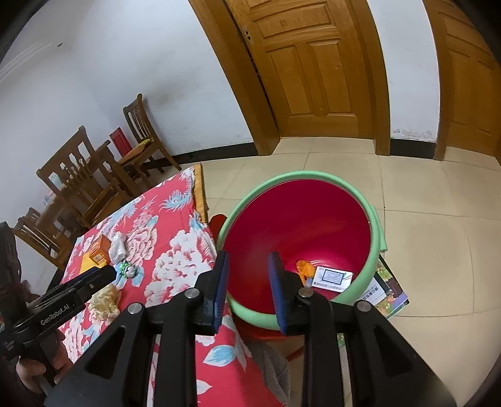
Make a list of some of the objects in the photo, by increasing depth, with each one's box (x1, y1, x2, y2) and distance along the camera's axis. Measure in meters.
1. orange box: [88, 235, 111, 265], 0.298 m
2. white plastic bag: [109, 232, 127, 265], 0.300 m
3. colorful book: [338, 255, 409, 347], 0.320 m
4. orange plastic toy: [296, 260, 315, 286], 0.437 m
5. wooden chair: [123, 93, 181, 185], 1.576 m
6. red box: [110, 127, 132, 157], 1.915 m

